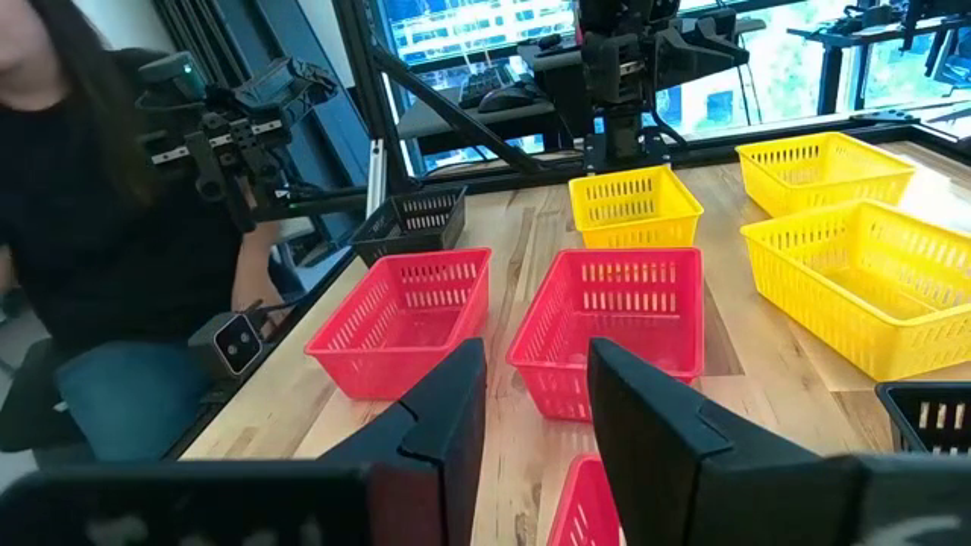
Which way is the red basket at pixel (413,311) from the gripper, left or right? With respect to the fingers, the red basket at pixel (413,311) is located on the left.
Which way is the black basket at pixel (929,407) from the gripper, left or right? With respect to the fingers, the black basket at pixel (929,407) is located on the right.
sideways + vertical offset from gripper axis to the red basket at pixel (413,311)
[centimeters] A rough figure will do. The sideways and vertical offset from the gripper's axis to the red basket at pixel (413,311) is 9 centimeters to the left and 15 centimeters down.
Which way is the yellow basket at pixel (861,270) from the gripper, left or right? With respect to the fingers, the yellow basket at pixel (861,270) is located on the right.
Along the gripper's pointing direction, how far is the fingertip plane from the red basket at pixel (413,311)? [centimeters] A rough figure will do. The along-axis distance from the fingertips to the red basket at pixel (413,311) works out to 35 centimeters.
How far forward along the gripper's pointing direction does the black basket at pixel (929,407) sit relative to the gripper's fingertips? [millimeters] The forward distance from the fingertips along the gripper's axis to the black basket at pixel (929,407) is 103 millimeters.
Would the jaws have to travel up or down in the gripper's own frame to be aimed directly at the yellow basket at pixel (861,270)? To aim directly at the yellow basket at pixel (861,270), the end effector must shift, in its own frame, down.
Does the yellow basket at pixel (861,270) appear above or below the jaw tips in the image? The yellow basket at pixel (861,270) appears above the jaw tips in the image.
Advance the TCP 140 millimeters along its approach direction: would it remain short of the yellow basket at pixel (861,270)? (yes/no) yes
